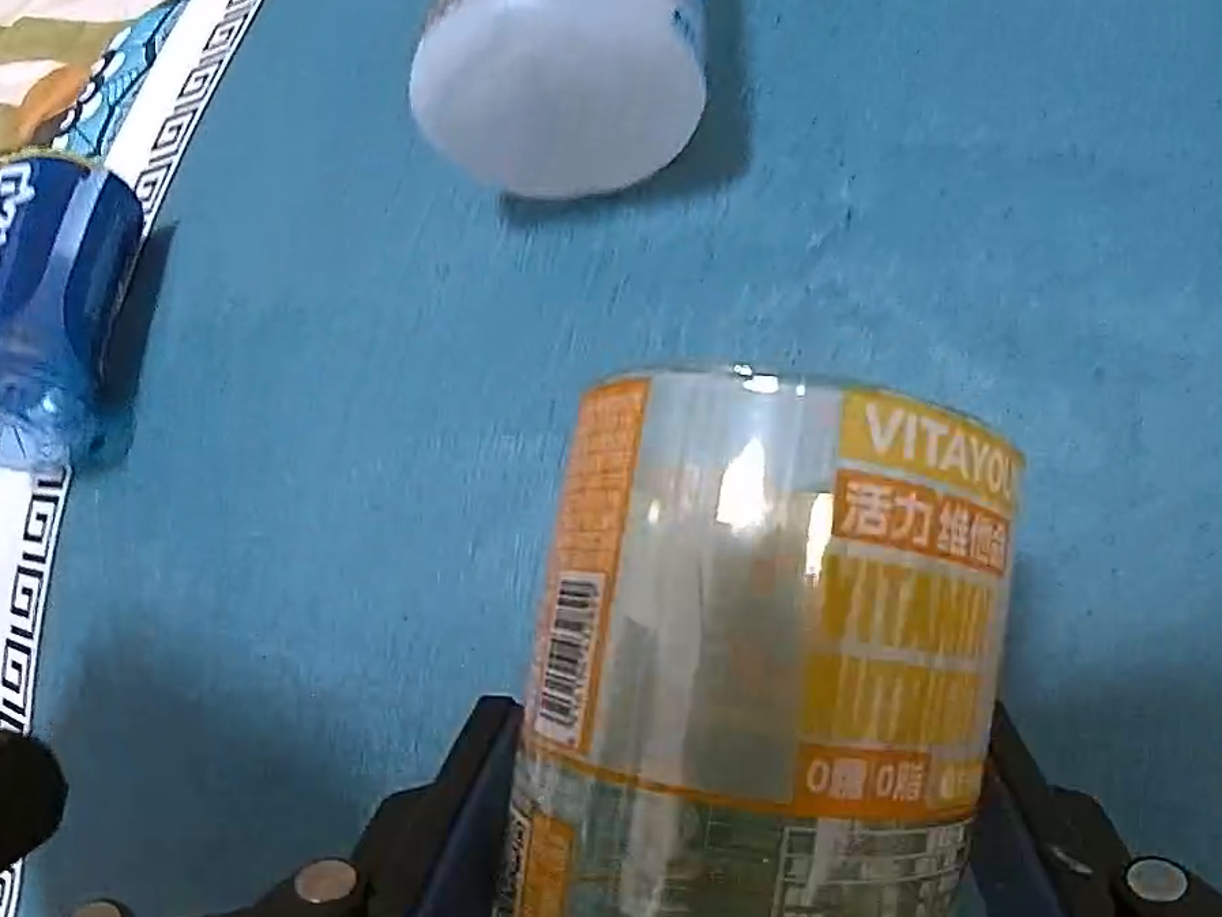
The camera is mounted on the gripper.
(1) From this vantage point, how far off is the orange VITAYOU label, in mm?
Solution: From the lens, the orange VITAYOU label is about 81 mm away.
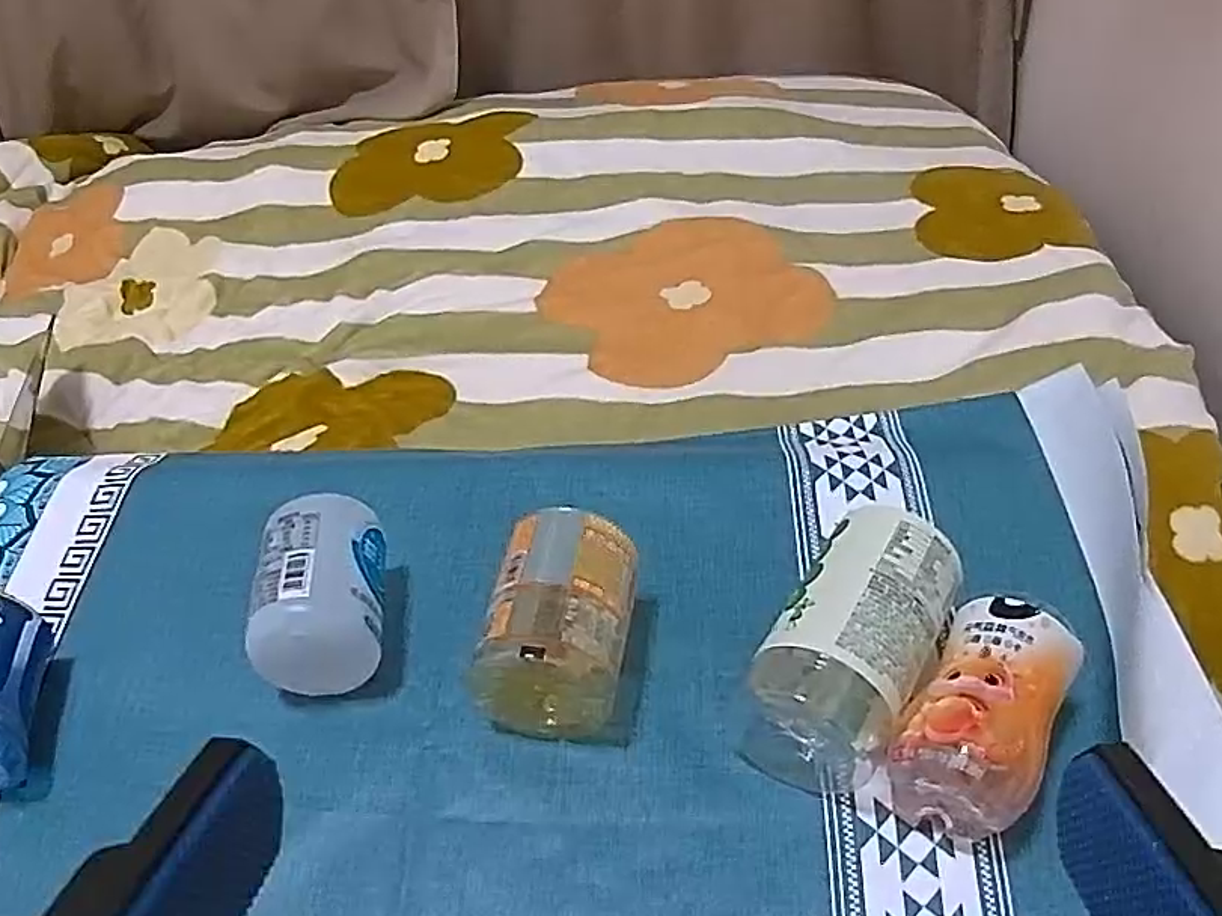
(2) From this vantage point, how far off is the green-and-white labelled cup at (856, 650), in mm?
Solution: From the lens, the green-and-white labelled cup at (856, 650) is about 336 mm away.
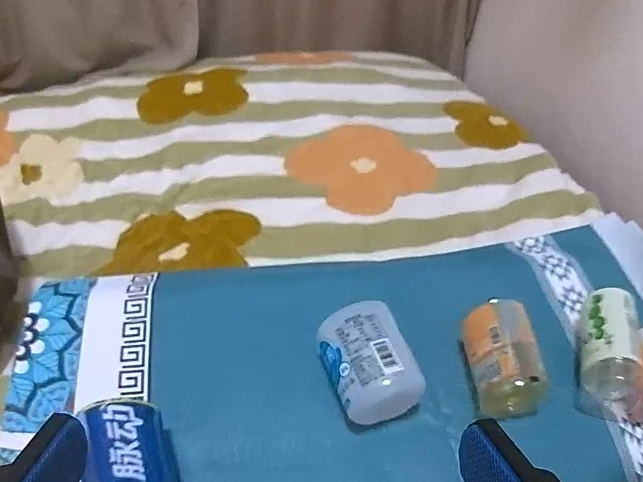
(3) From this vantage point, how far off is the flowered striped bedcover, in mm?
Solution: From the lens, the flowered striped bedcover is about 830 mm away.
